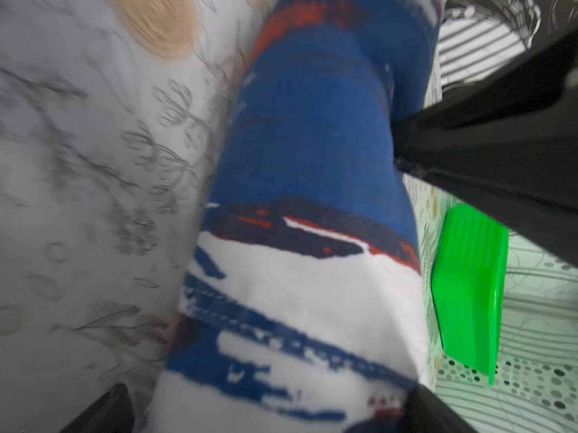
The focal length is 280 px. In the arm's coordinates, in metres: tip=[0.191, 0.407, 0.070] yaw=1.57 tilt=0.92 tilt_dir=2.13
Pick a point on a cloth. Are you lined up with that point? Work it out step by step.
Cloth: pixel (298, 356)
Going straight down, the gripper lands at: (270, 399)
Offset right in the picture ≈ -0.007 m (measured in the arm's xy plane; from this camera angle, the point appears right of the landing spot)
Offset up in the picture ≈ 0.020 m
Picture right, in the arm's axes = (cos(yaw), sin(yaw)) = (cos(1.57), sin(1.57)) = (0.001, 1.000)
Picture up, in the arm's axes = (-sin(yaw), cos(yaw)) = (-1.000, 0.001)
Move = offset right * picture right + offset up * picture up = -0.007 * (0.001, 1.000) + 0.020 * (-1.000, 0.001) = (-0.020, -0.007) m
Goal = tip + move = (0.191, 0.407) + (-0.020, -0.007) = (0.171, 0.400) m
Length of the move = sqrt((-0.020)^2 + (-0.007)^2) = 0.021 m
Lined up (within 0.02 m)? 0.021 >= 0.02, so no
